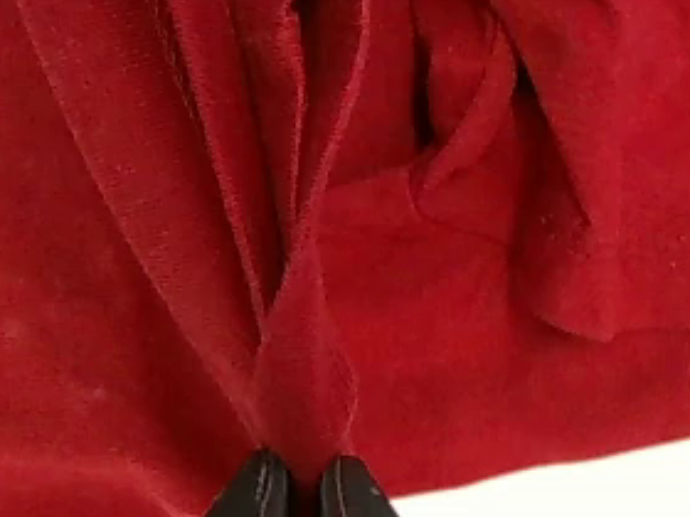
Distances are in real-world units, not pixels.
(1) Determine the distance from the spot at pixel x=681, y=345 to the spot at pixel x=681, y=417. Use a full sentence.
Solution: The direct distance between the spot at pixel x=681, y=345 and the spot at pixel x=681, y=417 works out to 0.019 m.
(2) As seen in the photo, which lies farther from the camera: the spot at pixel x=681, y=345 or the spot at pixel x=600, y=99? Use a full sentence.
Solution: Of the spot at pixel x=681, y=345 and the spot at pixel x=600, y=99, the one sitting further away is the spot at pixel x=681, y=345.
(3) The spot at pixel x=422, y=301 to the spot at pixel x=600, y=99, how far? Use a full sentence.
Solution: The distance separating the spot at pixel x=422, y=301 and the spot at pixel x=600, y=99 is roughly 0.063 m.
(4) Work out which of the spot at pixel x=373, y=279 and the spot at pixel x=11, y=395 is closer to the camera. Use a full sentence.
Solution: Between the spot at pixel x=373, y=279 and the spot at pixel x=11, y=395, the one closer to the camera is the spot at pixel x=11, y=395.
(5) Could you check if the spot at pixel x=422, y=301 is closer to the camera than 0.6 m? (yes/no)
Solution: Yes
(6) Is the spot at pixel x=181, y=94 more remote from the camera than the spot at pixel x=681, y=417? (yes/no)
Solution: No
